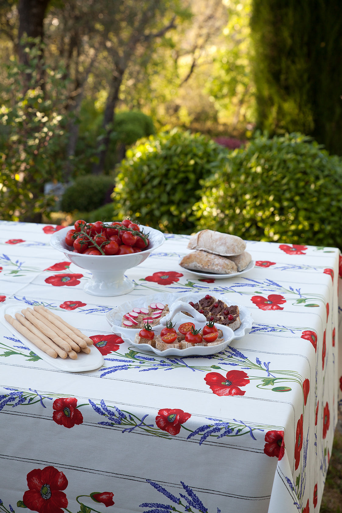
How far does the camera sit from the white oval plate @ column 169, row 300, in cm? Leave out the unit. 152.8
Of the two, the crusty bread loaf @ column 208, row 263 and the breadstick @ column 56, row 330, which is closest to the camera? breadstick
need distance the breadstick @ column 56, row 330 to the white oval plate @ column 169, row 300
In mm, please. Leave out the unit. 283
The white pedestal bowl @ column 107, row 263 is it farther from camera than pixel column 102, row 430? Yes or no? yes
